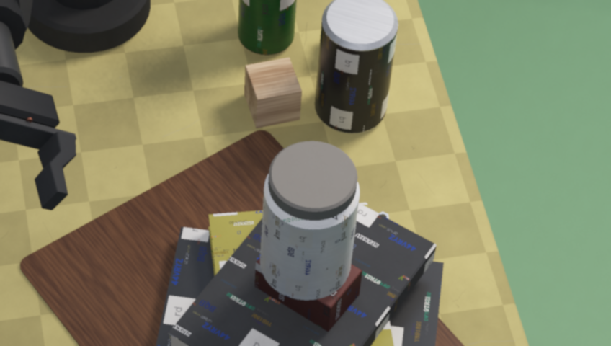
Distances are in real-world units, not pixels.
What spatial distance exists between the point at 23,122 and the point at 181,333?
23.3cm

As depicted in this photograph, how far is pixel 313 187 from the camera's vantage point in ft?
4.47

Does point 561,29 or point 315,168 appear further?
point 561,29

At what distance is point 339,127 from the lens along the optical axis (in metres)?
1.66

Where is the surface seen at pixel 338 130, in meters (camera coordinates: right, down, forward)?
(0.030, -0.039, 1.664)

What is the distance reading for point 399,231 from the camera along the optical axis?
60.50 inches

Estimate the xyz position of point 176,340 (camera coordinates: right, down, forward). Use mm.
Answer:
(-102, 133, 1470)

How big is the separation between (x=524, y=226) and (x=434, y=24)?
0.39 m

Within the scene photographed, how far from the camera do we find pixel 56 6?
1699 millimetres

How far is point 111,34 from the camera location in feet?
5.56

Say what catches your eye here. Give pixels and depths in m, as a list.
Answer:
- can (355,64): 1.589 m

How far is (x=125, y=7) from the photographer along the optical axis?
1.70 m

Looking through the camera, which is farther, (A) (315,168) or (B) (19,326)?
(B) (19,326)

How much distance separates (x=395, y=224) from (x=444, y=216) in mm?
91

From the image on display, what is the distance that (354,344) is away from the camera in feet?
4.81

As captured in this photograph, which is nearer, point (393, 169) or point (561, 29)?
point (393, 169)

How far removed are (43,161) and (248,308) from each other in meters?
0.23

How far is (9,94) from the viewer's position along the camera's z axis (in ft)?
4.39
